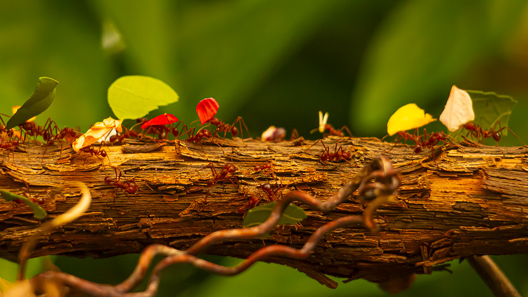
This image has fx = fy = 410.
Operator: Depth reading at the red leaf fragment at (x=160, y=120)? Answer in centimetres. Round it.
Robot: 7 cm.
